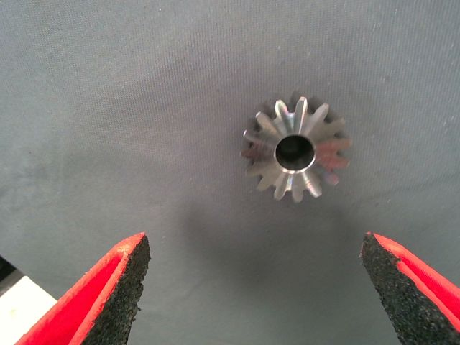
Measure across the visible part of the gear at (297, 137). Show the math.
True span ≈ 3.8 cm
Endpoints: (291, 193), (302, 97)
Apparent span = √((302 - 291)² + (193 - 97)²) = 97 px
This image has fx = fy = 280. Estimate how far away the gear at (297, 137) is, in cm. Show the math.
Distance from the camera = focal length × true span / apparent span = 280 × 3.8 / 97 = 11.0 cm
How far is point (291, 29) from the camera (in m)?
0.11
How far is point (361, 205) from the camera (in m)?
0.14
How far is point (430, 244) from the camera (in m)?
0.14
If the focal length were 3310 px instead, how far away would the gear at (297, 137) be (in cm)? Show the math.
Distance from the camera = focal length × true span / apparent span = 3310 × 3.8 / 97 = 129.7 cm
